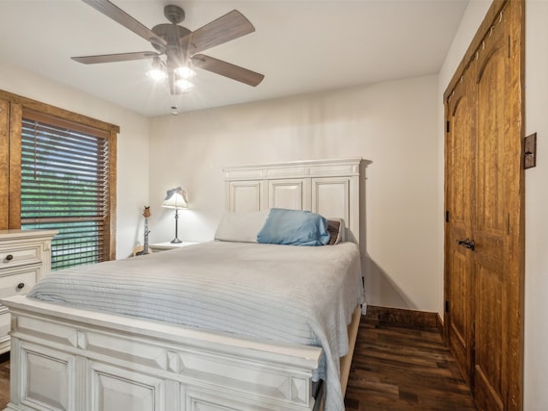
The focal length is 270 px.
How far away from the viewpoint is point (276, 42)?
2.15m

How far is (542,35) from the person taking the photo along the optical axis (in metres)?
0.88

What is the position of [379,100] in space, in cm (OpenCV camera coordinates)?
(111, -109, 279)

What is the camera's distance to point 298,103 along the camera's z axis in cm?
313

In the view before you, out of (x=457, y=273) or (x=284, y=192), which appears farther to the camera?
(x=284, y=192)

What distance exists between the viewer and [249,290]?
3.54 feet

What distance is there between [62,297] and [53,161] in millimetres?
2165

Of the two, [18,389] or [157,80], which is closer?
[18,389]

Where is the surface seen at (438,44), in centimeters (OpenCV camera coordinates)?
(133, -129, 213)

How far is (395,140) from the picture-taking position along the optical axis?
8.93 ft

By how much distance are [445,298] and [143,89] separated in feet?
11.8

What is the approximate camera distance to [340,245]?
2373 mm

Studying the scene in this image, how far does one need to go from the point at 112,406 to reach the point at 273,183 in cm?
233

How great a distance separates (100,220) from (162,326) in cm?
282

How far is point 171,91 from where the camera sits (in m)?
2.12

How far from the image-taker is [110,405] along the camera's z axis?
4.08 ft

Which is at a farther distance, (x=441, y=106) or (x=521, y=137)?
(x=441, y=106)

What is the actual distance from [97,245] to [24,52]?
6.75ft

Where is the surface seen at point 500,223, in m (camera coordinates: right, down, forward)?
(1.03, 0.08, 1.20)

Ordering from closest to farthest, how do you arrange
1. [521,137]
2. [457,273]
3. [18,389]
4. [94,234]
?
[521,137]
[18,389]
[457,273]
[94,234]

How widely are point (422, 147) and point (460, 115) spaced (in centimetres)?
78

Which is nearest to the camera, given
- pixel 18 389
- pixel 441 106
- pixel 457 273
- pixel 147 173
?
pixel 18 389

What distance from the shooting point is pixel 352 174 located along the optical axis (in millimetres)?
2789
